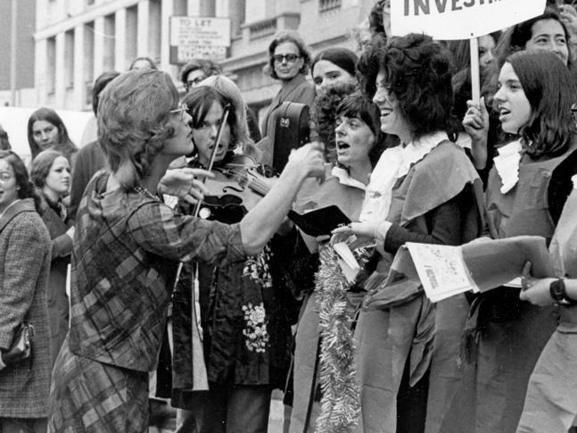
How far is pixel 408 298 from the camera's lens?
4.78 m

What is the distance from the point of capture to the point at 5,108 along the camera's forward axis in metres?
19.5

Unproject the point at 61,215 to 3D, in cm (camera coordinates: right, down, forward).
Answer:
(-138, 0, 847)

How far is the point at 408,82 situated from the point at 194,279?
51.5 inches

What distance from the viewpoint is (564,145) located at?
15.4ft

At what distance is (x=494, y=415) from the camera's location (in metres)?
4.58

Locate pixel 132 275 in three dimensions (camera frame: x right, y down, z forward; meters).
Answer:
(-0.49, 0.19, 4.40)

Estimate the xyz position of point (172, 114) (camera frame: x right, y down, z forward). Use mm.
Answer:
(-368, -324, 4430)

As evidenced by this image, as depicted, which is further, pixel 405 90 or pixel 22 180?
pixel 22 180

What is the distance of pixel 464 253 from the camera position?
4.23 metres

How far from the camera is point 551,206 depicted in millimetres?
4644

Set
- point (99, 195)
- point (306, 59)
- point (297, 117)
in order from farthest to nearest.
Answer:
point (306, 59), point (297, 117), point (99, 195)

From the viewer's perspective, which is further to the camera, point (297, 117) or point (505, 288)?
point (297, 117)

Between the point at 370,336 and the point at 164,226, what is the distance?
96cm

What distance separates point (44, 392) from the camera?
736 centimetres

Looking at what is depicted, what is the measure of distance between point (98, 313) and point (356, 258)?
1031 mm

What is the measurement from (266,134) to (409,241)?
7.95 ft

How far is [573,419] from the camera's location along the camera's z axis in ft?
13.8

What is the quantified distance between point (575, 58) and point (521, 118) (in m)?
1.18

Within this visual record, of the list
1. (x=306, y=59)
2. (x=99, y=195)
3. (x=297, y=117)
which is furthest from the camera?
(x=306, y=59)

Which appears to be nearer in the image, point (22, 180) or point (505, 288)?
point (505, 288)

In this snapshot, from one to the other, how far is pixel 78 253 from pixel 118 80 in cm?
57

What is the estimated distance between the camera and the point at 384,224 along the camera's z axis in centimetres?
472
